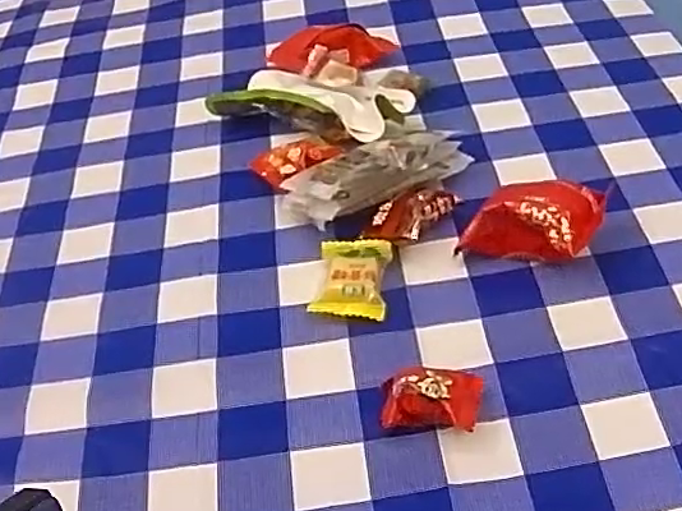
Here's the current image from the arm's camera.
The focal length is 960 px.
[request] In image pixel coordinates, with x growing rightward, does the yellow-green candy seen at (353, 280) have a smaller x value than the larger red packet seen at (531, 219)?
[reply] Yes
[request] Two claims: the larger red packet seen at (531, 219) is to the left of the yellow-green candy seen at (353, 280), or the larger red packet seen at (531, 219) is to the right of the yellow-green candy seen at (353, 280), from the camera's view. Which direction appears in the false claim: left or right?
[reply] Left
[request] Which of the yellow-green candy seen at (353, 280) or the small red candy seen at (429, 397) sits with a smaller gap to the image's upper border?
[reply] The yellow-green candy
